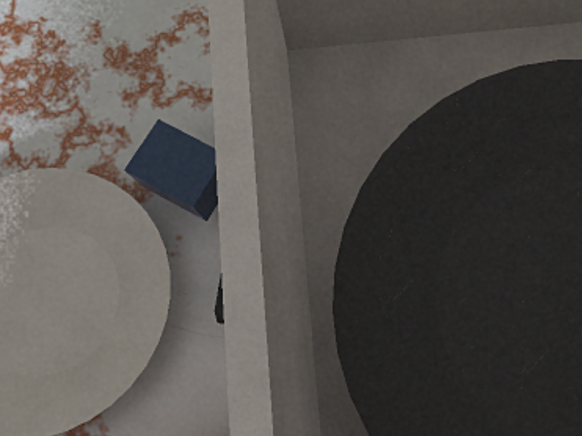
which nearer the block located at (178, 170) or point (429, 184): point (429, 184)
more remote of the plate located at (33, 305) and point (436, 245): the plate located at (33, 305)
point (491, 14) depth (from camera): 17 inches
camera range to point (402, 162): 13 inches
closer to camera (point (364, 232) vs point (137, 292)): point (364, 232)
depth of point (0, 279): 17 inches
